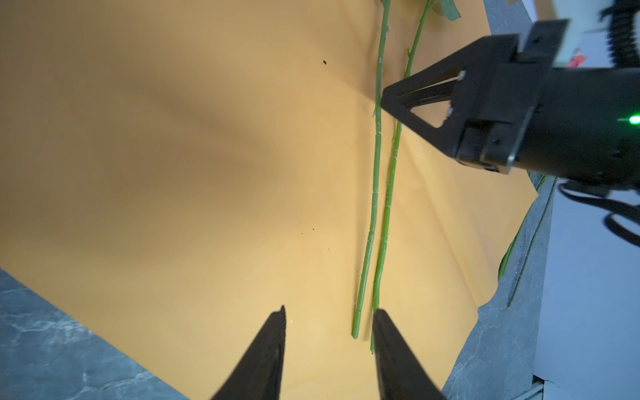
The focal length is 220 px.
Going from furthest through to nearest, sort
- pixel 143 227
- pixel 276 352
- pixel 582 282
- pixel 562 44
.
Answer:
pixel 582 282, pixel 143 227, pixel 562 44, pixel 276 352

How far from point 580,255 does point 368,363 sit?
0.613 m

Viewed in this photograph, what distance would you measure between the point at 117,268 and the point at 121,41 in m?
0.123

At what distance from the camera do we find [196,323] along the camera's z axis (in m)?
0.154

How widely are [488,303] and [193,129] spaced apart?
48.9cm

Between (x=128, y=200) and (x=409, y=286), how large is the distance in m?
0.276

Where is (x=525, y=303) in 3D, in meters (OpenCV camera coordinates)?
(0.433, 0.215, 0.482)

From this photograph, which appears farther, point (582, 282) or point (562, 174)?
point (582, 282)

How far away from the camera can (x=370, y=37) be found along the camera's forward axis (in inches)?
8.97

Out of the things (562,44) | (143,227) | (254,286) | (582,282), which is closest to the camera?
(562,44)

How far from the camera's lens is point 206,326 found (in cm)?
15.8

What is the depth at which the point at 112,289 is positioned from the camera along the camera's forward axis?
5.17 inches

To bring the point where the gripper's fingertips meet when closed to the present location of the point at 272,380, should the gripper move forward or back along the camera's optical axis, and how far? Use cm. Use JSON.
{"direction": "back", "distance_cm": 1.7}

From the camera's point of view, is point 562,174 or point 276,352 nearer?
point 276,352

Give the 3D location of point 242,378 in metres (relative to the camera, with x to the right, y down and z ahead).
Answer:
(-0.022, 0.047, 0.062)

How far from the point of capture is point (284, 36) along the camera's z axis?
0.593 ft

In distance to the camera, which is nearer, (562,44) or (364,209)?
(562,44)

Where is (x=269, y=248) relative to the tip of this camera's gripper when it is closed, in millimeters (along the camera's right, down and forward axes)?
(-43, -12, 86)

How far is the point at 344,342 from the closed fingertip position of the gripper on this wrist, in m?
0.154

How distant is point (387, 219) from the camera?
24.3cm

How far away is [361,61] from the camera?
0.730 feet

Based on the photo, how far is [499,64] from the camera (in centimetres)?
12.8

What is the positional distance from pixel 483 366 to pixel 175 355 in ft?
1.539

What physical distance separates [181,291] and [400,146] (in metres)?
0.239

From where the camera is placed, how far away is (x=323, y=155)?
203mm

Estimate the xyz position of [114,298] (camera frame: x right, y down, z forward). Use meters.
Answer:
(-0.123, 0.056, 0.132)

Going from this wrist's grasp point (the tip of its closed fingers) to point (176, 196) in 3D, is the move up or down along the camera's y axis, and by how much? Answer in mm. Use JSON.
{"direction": "up", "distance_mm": 51}
